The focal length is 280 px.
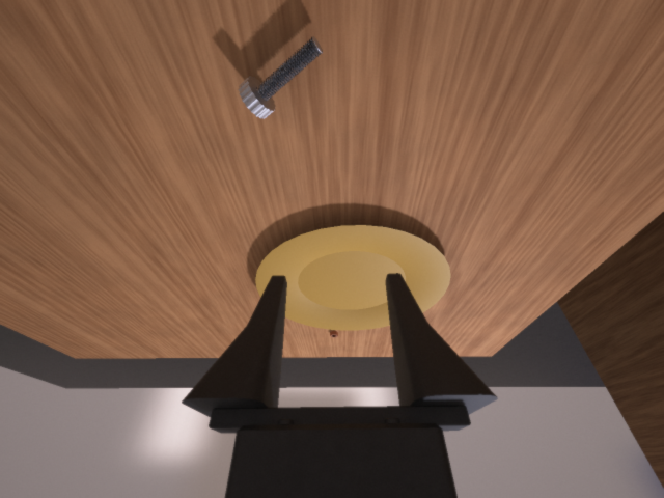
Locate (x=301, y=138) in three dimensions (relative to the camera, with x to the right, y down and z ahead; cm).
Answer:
(-2.4, -8.6, 21.8)

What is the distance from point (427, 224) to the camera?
0.290 meters

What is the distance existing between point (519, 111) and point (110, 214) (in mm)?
371

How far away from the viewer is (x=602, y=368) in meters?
0.565

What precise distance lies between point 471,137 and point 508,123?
0.026 metres

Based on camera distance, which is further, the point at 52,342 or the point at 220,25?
the point at 52,342

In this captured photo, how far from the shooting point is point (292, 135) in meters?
0.216

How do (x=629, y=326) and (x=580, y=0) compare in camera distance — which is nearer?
(x=580, y=0)

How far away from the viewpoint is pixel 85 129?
0.699 feet

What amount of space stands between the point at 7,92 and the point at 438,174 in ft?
1.058

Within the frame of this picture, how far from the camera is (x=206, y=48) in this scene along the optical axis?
173 millimetres

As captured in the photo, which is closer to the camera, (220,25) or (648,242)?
(220,25)

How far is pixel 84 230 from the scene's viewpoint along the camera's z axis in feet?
0.984

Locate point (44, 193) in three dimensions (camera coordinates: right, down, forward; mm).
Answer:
(-268, -52, 261)

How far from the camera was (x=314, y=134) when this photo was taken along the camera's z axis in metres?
0.215

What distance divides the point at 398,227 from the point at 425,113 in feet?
0.389

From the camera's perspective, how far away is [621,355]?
1.721 feet
